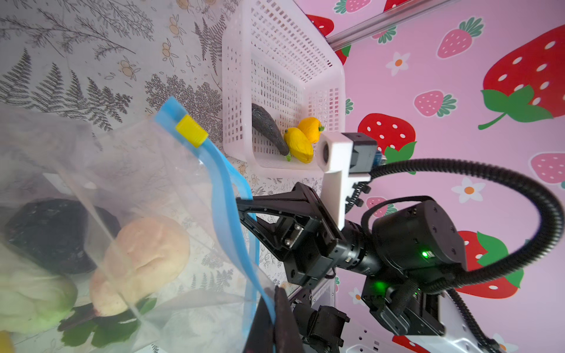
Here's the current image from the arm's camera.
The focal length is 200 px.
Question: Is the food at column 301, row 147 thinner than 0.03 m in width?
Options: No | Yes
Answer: No

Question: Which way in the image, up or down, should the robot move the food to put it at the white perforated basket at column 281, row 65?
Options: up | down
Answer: up

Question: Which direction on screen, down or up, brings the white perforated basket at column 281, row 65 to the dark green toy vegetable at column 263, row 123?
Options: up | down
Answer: down

